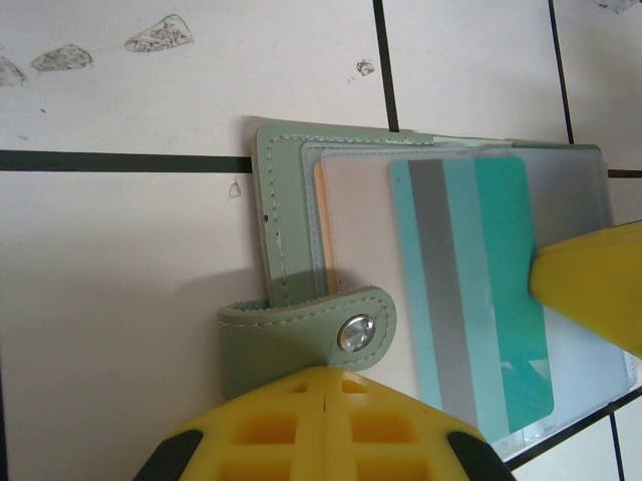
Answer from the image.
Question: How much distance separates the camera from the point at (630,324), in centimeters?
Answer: It's roughly 10.5 cm from the lens.

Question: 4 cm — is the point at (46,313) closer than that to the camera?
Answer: no

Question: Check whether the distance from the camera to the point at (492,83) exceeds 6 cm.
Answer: yes

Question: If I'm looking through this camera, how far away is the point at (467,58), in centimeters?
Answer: The camera is 14.0 cm from the point at (467,58).

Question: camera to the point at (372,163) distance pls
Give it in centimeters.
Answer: Maybe 10.7 cm.

